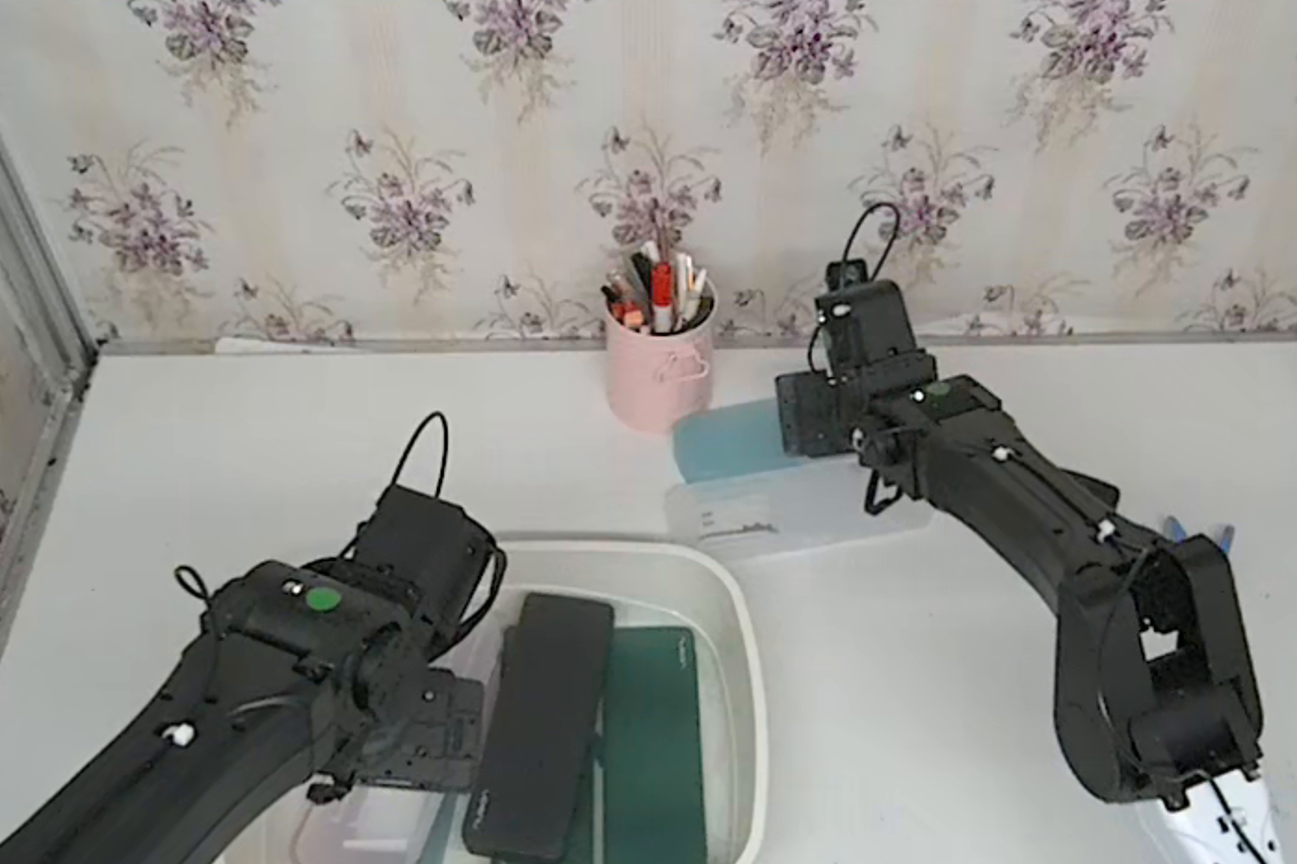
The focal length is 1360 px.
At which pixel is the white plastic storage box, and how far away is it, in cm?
(619, 684), 99.3 cm
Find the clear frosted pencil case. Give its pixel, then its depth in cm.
(357, 846), 87.0 cm
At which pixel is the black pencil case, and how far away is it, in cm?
(541, 708), 96.1 cm
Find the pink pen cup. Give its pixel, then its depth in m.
(655, 379), 1.116 m
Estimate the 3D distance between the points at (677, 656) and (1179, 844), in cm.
39.3
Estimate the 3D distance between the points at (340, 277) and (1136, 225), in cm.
70.7
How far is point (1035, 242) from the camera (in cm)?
120.7
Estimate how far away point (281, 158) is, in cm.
111.5
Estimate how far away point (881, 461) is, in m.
0.887
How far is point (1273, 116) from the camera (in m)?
1.112
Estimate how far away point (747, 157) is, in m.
1.128
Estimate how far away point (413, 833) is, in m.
0.878
